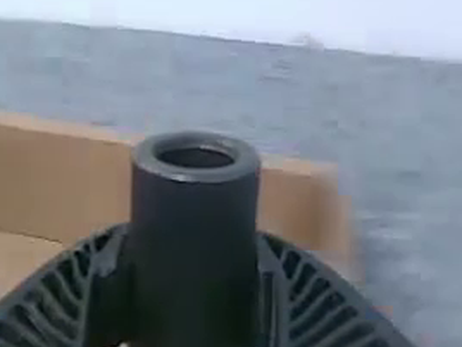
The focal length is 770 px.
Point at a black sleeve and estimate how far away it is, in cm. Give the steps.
Position in the image: (193, 249)
Edges: (131, 264), (257, 266)
Size in pixels = sqrt((257 - 131)^2 + (266 - 264)^2) = 126 px
Real size ≈ 1.8 cm
Distance from the camera = focal length * real size / size in pixels = 770 * 1.8 / 126 = 11.0 cm
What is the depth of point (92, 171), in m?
0.218
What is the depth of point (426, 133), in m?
0.294
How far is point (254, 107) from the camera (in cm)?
30.4
